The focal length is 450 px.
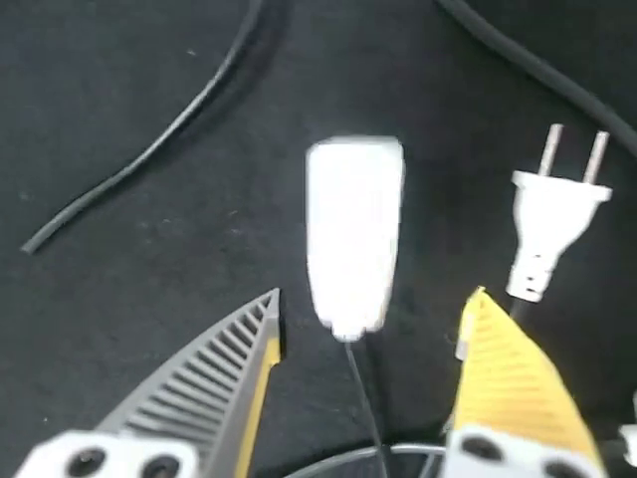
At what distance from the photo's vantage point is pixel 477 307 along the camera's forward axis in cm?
10.9

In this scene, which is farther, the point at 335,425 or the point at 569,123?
the point at 335,425

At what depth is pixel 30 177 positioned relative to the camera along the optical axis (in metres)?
0.16

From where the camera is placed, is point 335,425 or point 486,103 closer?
point 486,103

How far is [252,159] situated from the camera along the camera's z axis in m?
0.15

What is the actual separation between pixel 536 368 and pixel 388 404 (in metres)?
0.08

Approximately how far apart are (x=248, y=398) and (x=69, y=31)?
0.430 ft

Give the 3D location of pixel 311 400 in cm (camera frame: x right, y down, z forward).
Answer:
(0.1, 5.9, 16.1)

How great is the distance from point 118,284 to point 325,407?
86mm

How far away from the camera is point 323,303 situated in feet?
0.39

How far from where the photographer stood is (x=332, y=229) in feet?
0.36

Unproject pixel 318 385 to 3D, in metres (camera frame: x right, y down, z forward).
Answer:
(0.004, 0.054, 0.160)

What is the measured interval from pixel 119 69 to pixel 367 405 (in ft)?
0.46

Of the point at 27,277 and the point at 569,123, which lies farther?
the point at 27,277

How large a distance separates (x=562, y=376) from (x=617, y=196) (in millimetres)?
60

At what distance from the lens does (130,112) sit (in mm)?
150

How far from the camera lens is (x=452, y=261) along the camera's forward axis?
0.15 metres

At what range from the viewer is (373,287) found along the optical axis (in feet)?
0.37

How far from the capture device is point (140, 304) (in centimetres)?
16.2

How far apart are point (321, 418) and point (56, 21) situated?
16.1 centimetres

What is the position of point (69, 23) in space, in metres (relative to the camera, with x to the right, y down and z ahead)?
(-0.078, -0.068, 0.148)
